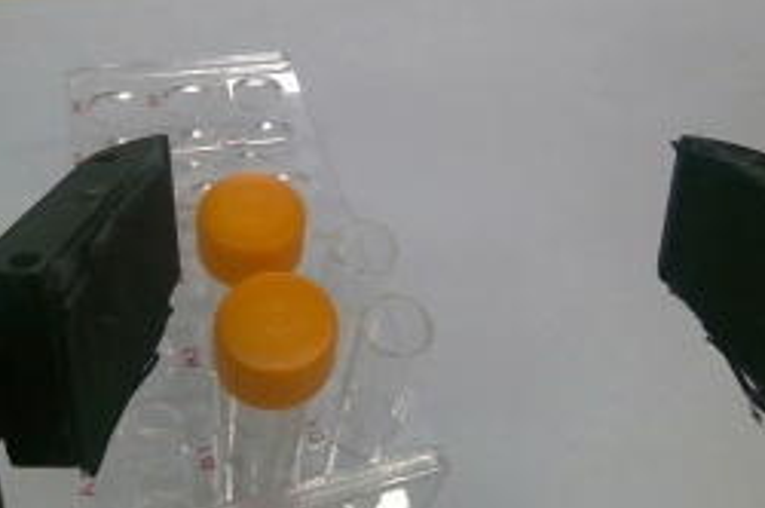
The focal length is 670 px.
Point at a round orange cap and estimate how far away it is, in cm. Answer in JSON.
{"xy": [276, 316], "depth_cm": 11.1}
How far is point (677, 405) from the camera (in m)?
0.242
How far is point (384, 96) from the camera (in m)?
0.352
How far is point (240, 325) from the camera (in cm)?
11.0
